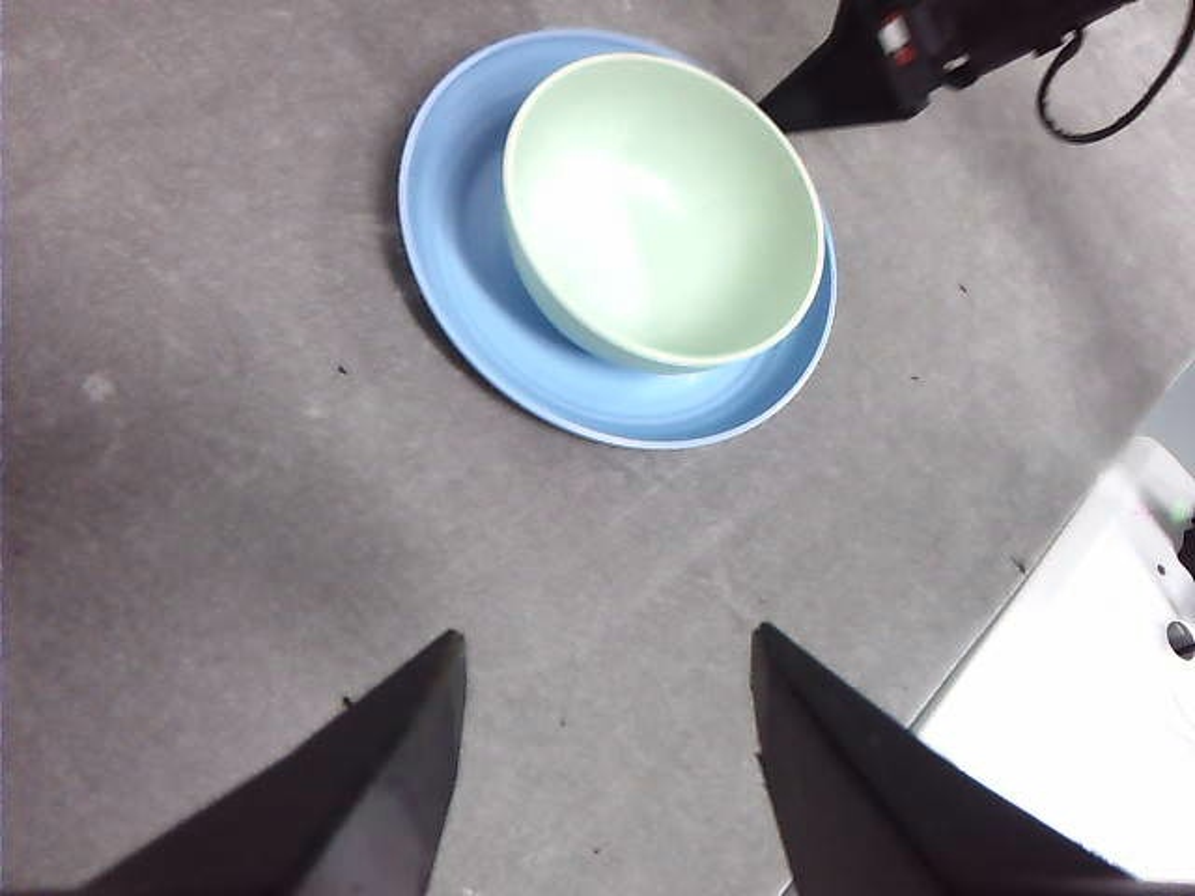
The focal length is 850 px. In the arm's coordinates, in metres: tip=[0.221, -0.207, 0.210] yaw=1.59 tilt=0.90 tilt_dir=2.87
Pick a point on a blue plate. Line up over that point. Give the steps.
Blue plate: pixel (450, 176)
Spot straight below the gripper: (424, 794)
Error right in the image ≈ -0.017 m, after correcting for the viewing angle (in raw pixels, the point is right of the landing spot)
Error up in the image ≈ 0.241 m
Image right, in the arm's axes = (cos(yaw), sin(yaw)) = (cos(1.59), sin(1.59)) = (-0.019, 1.000)
Image up, in the arm's axes = (-sin(yaw), cos(yaw)) = (-1.000, -0.019)
Move = error right · image right + error up · image up = -0.017 · (-0.019, 1.000) + 0.241 · (-1.000, -0.019) = (-0.241, -0.022) m
Target = tip + move = (0.221, -0.207) + (-0.241, -0.022) = (-0.020, -0.229) m
Distance to move = √((-0.241)² + (-0.022)²) = 0.242 m
Lined up to begin with (within 0.02 m)? 0.242 ≥ 0.02, so no
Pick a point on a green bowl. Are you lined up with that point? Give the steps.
Green bowl: pixel (665, 224)
Spot straight below the gripper: (424, 794)
Error right in the image ≈ 0.090 m
Error up in the image ≈ 0.261 m
Image right, in the arm's axes = (cos(yaw), sin(yaw)) = (cos(1.59), sin(1.59)) = (-0.019, 1.000)
Image up, in the arm's axes = (-sin(yaw), cos(yaw)) = (-1.000, -0.019)
Move = error right · image right + error up · image up = 0.090 · (-0.019, 1.000) + 0.261 · (-1.000, -0.019) = (-0.263, 0.085) m
Target = tip + move = (0.221, -0.207) + (-0.263, 0.085) = (-0.042, -0.122) m
Distance to move = √((-0.263)² + 0.085²) = 0.276 m
Lined up (within 0.02 m)? 0.276 ≥ 0.02, so no
